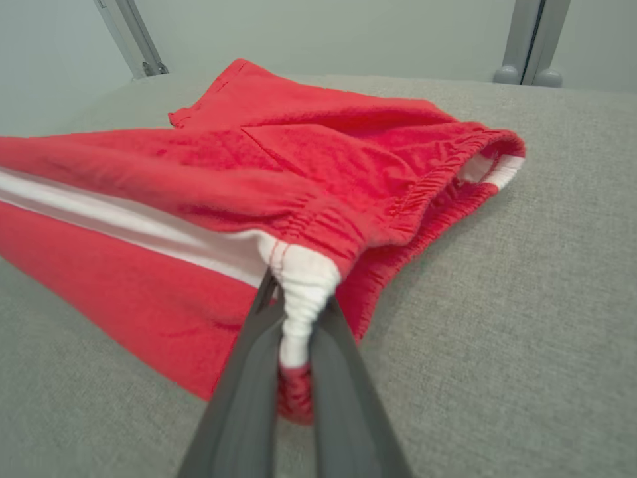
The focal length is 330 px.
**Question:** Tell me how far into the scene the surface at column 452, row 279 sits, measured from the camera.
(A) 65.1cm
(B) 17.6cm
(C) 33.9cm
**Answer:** (B) 17.6cm

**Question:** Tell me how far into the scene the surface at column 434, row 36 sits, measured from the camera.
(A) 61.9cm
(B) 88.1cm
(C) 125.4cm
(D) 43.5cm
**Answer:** (A) 61.9cm

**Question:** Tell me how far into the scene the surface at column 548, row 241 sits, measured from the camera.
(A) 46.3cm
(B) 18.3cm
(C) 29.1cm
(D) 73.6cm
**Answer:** (B) 18.3cm

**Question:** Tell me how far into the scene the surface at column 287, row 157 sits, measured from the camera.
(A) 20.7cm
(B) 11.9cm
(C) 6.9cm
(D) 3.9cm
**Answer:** (A) 20.7cm

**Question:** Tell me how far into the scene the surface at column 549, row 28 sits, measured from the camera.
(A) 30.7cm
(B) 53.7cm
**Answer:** (B) 53.7cm

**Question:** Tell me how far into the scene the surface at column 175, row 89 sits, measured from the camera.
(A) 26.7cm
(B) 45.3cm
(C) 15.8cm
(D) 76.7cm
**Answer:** (B) 45.3cm

